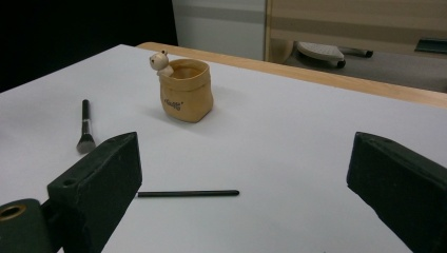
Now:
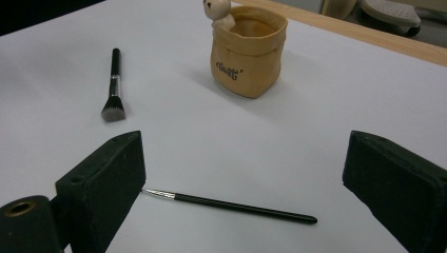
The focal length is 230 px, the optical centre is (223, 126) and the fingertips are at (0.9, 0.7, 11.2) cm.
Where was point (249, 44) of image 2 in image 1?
[183, 83]
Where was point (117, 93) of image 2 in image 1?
[88, 131]
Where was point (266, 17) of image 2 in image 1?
[195, 65]
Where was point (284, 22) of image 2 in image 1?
[206, 66]
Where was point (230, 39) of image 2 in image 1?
[170, 82]
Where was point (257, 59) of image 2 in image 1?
[191, 93]
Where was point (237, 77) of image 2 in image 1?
[180, 108]
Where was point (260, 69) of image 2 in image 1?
[195, 99]
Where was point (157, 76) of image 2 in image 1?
[120, 116]
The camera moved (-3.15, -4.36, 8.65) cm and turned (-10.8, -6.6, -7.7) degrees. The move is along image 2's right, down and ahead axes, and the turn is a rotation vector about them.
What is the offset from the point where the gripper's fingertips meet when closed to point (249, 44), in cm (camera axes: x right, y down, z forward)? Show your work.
In image 1: (183, 83)
Lens distortion: small
Without the rotation = (183, 83) rotated by (10.8, 6.6, 7.7) degrees = (218, 33)
Disparity in x = 218 - 249 = -31 px
Pixels from centre = 218 - 223 = -5 px
Depth = (focal length × move right - pixels from centre × move ahead) / disparity = (230 × (-3.15) - (-5) × 8.65) / (-31) = (-724.5 - (-43.25)) / (-31) = -681.25 / (-31) = 22.0 cm
Right of the camera = (x - centre x) × depth / focal length = (249 - 223) × 22.0 / 230 = 2.5 cm
Down from the camera = (y - centre y) × depth / focal length = (44 - 126) × 22.0 / 230 = -7.8 cm
Offset = (right, down, depth) - fingertips = (2.5, -7.8, 22.0) - (0.9, 0.7, 11.2) = (1.6, -8.5, 10.8) cm
If I closed now, would that point be between the fingertips? no
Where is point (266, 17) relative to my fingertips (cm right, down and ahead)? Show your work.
In image 1: (195, 65)
Lens distortion: small
Without the rotation = (195, 65) rotated by (10.8, 6.6, 7.7) degrees = (233, 14)
Disparity in x = 233 - 266 = -33 px
Pixels from centre = 233 - 223 = 10 px
Depth = (focal length × move right - pixels from centre × move ahead) / disparity = (230 × (-3.15) - 10 × 8.65) / (-33) = (-724.5 - 86.5) / (-33) = -811 / (-33) = 24.6 cm
Right of the camera = (x - centre x) × depth / focal length = (266 - 223) × 24.6 / 230 = 4.6 cm
Down from the camera = (y - centre y) × depth / focal length = (17 - 126) × 24.6 / 230 = -11.7 cm
Offset = (right, down, depth) - fingertips = (4.6, -11.7, 24.6) - (0.9, 0.7, 11.2) = (3.7, -12.4, 13.4) cm
If I closed now, would that point be between the fingertips? no
